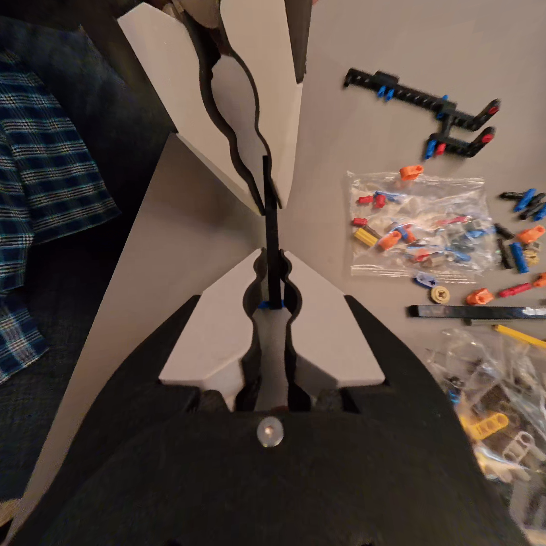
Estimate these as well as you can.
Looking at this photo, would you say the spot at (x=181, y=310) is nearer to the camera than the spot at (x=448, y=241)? Yep
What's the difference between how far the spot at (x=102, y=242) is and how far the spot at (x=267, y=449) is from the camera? ~20.5 centimetres
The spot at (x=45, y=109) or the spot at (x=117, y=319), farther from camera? The spot at (x=45, y=109)
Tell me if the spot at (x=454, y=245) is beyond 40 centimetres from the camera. Nope
